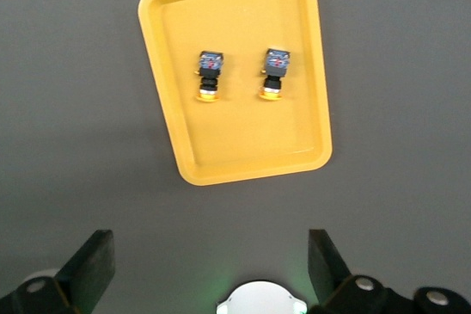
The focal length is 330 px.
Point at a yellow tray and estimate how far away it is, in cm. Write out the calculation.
Position in the image: (242, 13)
Edge pixels: (158, 92), (323, 60)
Apparent size = √((323 − 158)² + (92 − 60)²) = 168 px
Physical size ≈ 26.5 cm
Depth = focal length × physical size / apparent size = 330 × 26.5 / 168 = 52.1 cm
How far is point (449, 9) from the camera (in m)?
0.506
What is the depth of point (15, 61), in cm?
56.7
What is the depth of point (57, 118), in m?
0.597
